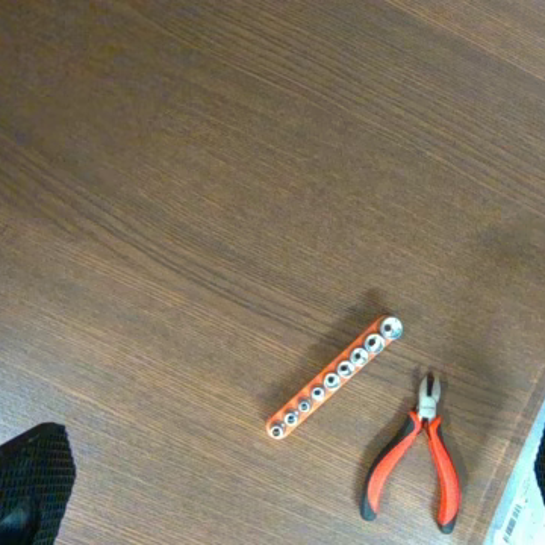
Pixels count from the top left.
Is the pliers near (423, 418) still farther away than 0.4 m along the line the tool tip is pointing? No.
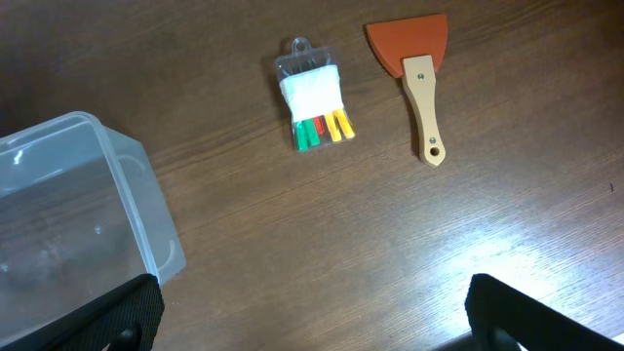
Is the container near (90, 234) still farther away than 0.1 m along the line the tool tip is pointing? Yes.
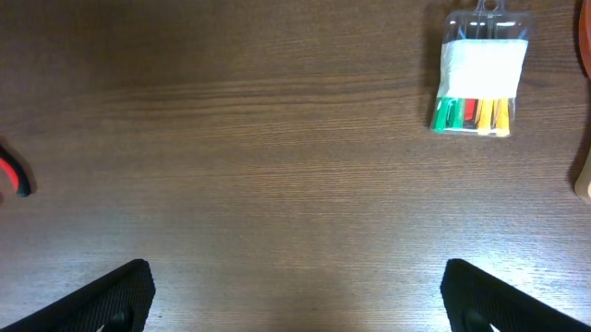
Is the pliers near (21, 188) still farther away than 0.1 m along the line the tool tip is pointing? Yes.
